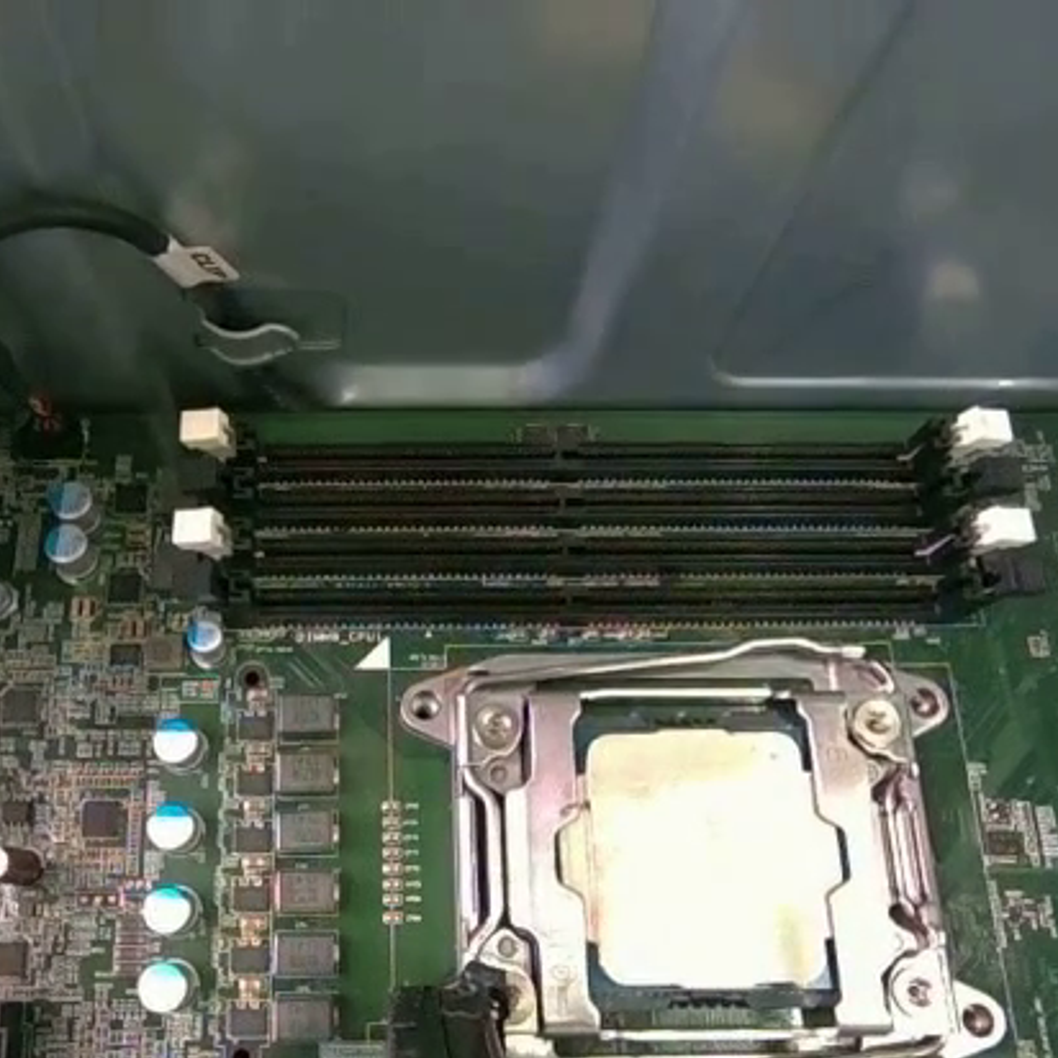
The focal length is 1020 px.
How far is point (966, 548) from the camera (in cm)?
18.8
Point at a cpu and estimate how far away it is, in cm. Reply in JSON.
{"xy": [702, 858], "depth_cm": 17.5}
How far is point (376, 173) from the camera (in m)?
0.153
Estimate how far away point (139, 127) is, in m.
0.143
